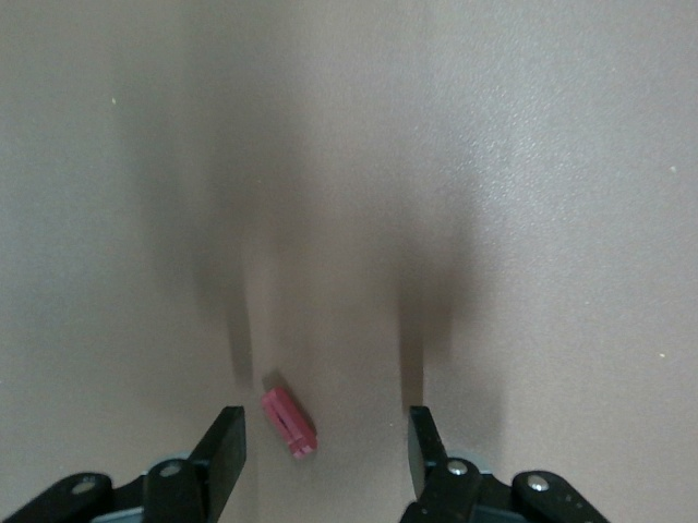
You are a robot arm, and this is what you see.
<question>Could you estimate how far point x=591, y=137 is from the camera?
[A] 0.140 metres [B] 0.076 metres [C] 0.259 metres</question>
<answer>A</answer>
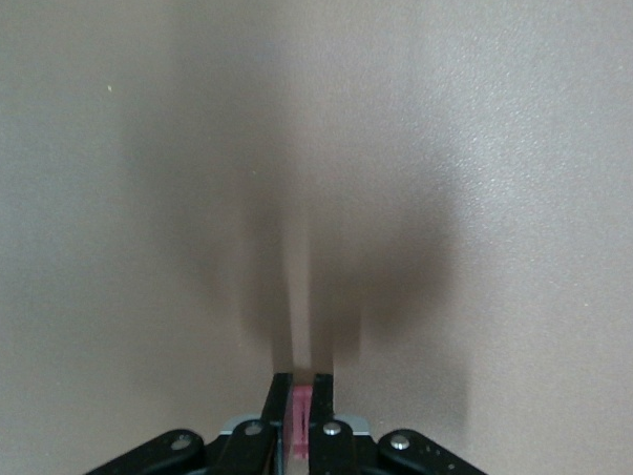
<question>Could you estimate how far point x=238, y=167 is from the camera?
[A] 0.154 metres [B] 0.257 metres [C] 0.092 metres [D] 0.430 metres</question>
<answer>A</answer>
